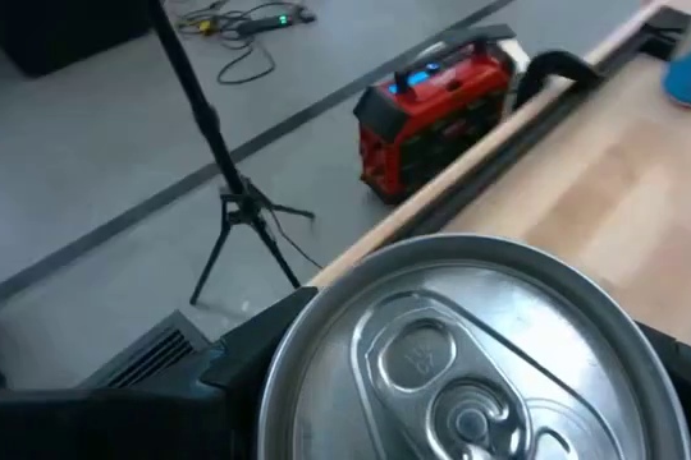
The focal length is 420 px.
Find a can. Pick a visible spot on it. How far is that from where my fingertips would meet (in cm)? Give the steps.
Where the fingertips would meet: pixel (436, 306), depth ~ 11.0 cm
Can: pixel (463, 355), depth ~ 6.6 cm
Forward = object depth - fingertip depth = 6.6 - 11.0 = -4.4 cm
Right of the fingertips ~ 0.0 cm
Down from the fingertips ~ 0.0 cm
Distance = sqrt(forward**2 + right**2 + down**2) = sqrt((-4.4)**2 + 0.0**2 + 0.0**2) = 4.4 cm
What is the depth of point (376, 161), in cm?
125.0
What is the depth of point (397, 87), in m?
1.114
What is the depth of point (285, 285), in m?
1.242
